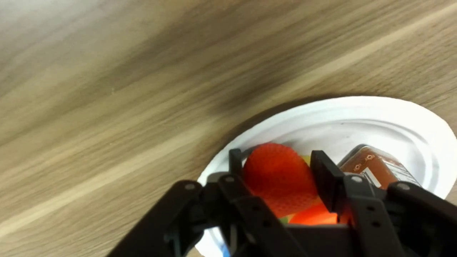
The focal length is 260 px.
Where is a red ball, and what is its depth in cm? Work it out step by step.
Position in the image: (280, 182)
Endpoints: (252, 151), (310, 207)
Size in the image = sqrt((310 - 252)^2 + (207 - 151)^2) = 81 px
True size: about 4.9 cm
Distance from the camera = focal length * true size / size in the image = 260 * 4.9 / 81 = 15.7 cm
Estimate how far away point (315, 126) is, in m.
0.183
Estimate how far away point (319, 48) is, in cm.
15.6
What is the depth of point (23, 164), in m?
0.182
